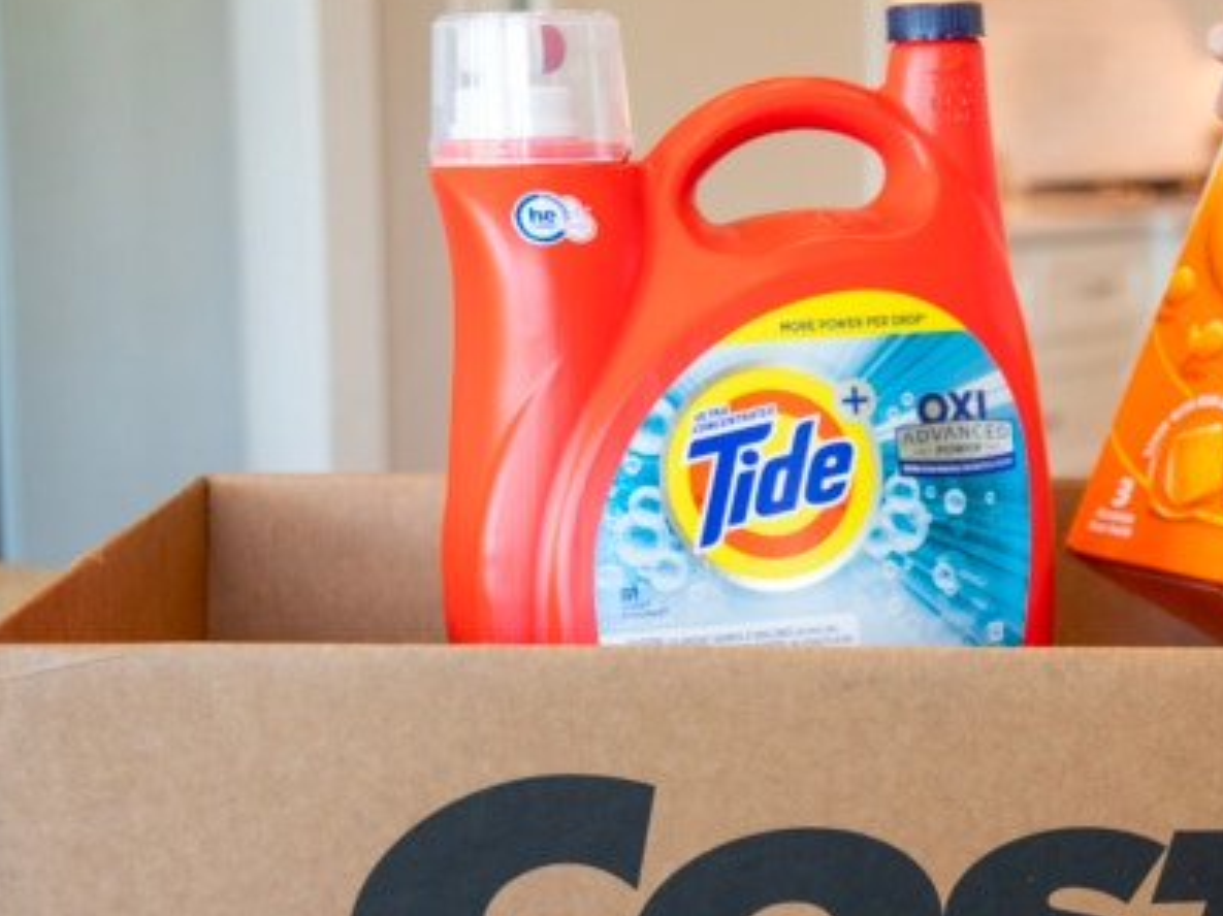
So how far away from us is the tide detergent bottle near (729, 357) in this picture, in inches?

55

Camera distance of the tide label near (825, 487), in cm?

141

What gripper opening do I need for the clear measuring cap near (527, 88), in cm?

7

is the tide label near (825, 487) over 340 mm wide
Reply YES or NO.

NO.

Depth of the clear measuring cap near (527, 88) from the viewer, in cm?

139

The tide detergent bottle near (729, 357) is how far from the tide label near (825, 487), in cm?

6

